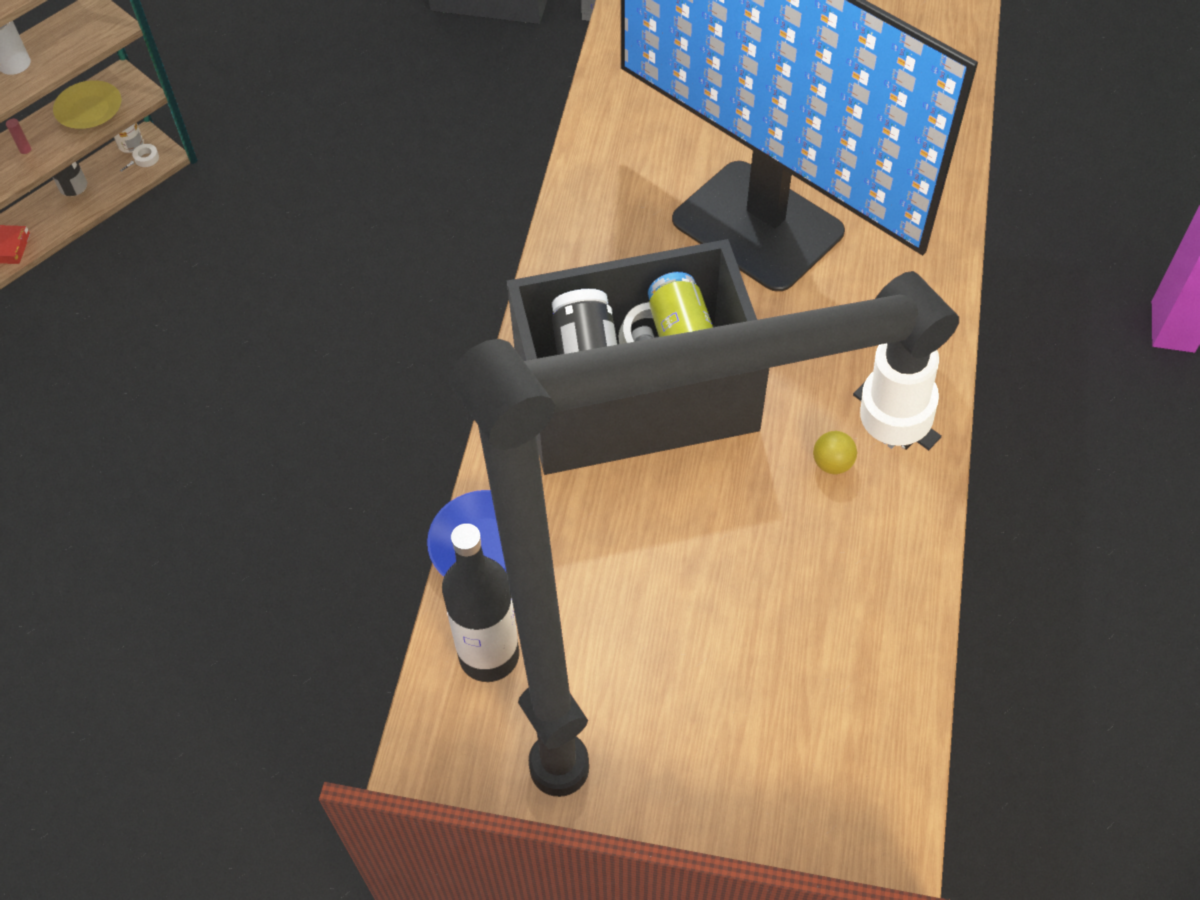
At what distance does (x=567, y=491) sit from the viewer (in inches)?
74.07

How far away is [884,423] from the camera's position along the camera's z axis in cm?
139.2

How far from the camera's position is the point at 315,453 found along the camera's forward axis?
2.948 metres

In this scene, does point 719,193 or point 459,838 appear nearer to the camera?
point 459,838

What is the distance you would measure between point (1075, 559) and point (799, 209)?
42.63 inches

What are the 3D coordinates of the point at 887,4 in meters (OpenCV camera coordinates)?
(0.482, -0.746, 2.378)

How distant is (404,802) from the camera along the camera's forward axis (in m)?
1.508

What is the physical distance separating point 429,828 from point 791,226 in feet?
3.450

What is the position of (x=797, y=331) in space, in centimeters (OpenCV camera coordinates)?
(16.2, -9.7, 116.2)

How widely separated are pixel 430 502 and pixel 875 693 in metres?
1.355

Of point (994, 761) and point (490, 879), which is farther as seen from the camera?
point (994, 761)

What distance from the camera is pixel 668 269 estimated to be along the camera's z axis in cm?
189.2

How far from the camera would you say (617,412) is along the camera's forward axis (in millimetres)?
1809

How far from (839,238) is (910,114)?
373 millimetres

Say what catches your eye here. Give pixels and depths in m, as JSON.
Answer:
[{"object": "bottle", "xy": [480, 610], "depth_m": 1.577}]

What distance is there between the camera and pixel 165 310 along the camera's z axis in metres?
3.156

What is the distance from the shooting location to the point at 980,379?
9.911 feet
